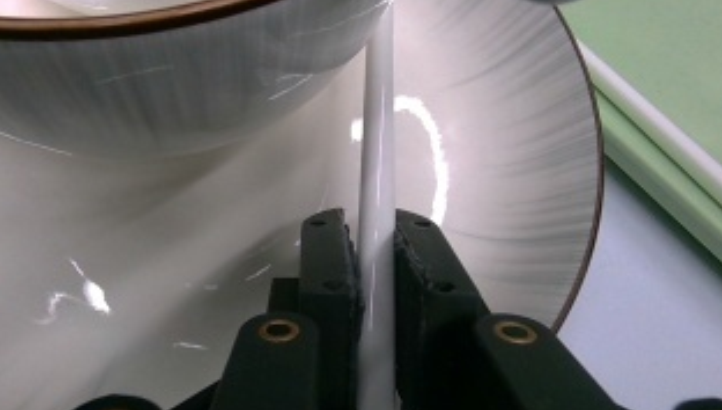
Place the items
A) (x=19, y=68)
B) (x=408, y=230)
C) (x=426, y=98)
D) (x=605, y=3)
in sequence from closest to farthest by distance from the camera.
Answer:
(x=19, y=68) < (x=408, y=230) < (x=426, y=98) < (x=605, y=3)

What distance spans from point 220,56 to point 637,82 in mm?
156

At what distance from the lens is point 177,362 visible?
0.337 feet

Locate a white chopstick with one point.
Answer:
[376, 174]

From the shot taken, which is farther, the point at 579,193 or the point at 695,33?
the point at 695,33

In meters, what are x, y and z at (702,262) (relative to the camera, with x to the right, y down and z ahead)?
(0.096, 0.017, 0.149)

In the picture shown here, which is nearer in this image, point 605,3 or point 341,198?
point 341,198

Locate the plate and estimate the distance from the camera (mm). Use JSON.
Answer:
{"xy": [503, 174], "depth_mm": 130}

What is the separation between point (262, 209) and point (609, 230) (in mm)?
98

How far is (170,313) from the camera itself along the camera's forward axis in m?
0.11

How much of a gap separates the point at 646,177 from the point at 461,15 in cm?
7.1

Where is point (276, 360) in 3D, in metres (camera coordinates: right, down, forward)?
(-0.011, 0.019, 0.061)

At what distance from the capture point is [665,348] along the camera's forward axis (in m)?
0.14

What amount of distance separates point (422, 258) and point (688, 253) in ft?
0.35

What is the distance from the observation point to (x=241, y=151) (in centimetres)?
12.7

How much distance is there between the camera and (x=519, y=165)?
12.9 centimetres

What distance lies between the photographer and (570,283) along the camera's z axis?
0.10 meters

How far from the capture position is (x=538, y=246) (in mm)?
113

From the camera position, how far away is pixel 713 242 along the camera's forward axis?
0.15 metres
